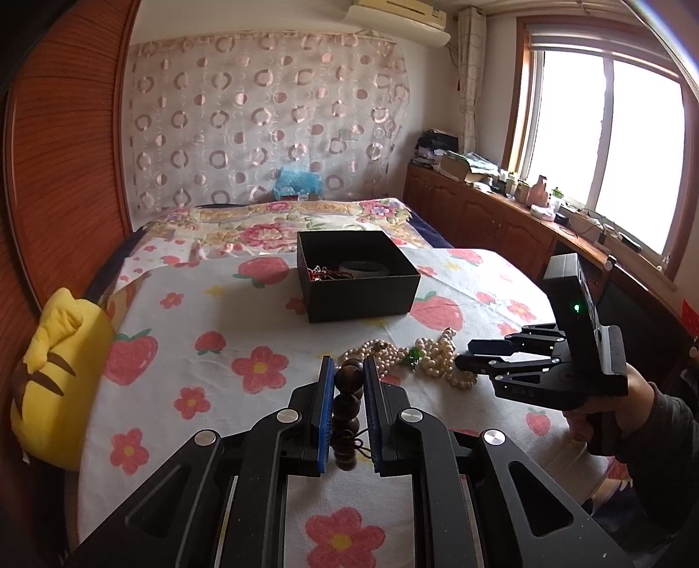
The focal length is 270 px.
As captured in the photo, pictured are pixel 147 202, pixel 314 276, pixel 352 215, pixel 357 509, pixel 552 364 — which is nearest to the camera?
pixel 357 509

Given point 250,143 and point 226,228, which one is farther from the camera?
point 250,143

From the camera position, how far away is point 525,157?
1.571m

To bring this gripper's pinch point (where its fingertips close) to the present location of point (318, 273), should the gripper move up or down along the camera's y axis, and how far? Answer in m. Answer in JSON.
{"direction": "up", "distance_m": 0.066}

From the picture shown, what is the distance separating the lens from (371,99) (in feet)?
5.683

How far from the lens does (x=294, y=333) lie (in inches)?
11.20

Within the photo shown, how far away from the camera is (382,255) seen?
0.393 m

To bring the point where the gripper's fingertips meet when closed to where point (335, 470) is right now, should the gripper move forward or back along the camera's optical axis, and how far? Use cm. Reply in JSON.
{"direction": "forward", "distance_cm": 4.0}

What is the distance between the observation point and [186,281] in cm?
33.8

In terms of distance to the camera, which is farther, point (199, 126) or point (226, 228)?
point (199, 126)

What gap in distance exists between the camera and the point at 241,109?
150.7 centimetres

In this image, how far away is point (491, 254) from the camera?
0.526 metres

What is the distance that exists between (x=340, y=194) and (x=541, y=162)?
67.05 inches

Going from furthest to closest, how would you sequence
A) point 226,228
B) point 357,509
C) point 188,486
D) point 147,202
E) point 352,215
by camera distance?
point 147,202, point 352,215, point 226,228, point 357,509, point 188,486

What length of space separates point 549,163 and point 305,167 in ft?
6.379

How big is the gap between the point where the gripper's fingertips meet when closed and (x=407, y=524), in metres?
0.134

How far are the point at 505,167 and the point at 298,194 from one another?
1620 millimetres

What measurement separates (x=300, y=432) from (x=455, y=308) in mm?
323

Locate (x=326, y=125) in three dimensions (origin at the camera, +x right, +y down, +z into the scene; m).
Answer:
(-0.181, -1.353, 1.800)

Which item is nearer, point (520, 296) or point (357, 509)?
point (357, 509)

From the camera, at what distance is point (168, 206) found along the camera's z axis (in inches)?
67.47

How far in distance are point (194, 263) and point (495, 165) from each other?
2026 mm

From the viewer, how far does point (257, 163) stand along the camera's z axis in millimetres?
1818

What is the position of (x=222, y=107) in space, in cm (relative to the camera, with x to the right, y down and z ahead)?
(-93.0, -139.2, 144.2)

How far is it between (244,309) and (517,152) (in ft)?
7.300

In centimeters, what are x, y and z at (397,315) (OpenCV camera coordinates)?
(6.0, 2.3, 32.7)

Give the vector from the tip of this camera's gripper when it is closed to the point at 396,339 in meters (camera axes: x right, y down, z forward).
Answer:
(0.052, 0.012, 0.163)
